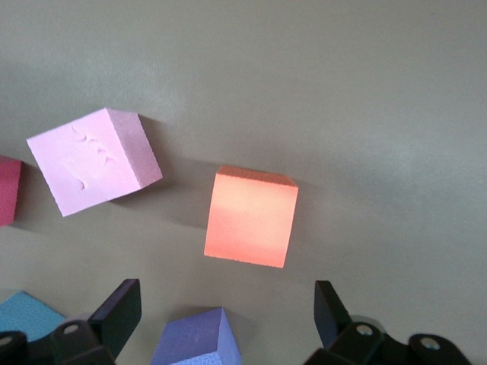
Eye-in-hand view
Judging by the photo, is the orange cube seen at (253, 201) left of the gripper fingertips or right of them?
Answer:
Right.
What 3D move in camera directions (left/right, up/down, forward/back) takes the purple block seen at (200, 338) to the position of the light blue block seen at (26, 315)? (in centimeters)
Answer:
Left by 16.4cm, then up by 1.3cm, then forward by 1.7cm.
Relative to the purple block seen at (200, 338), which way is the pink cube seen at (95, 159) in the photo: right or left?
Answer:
Left.
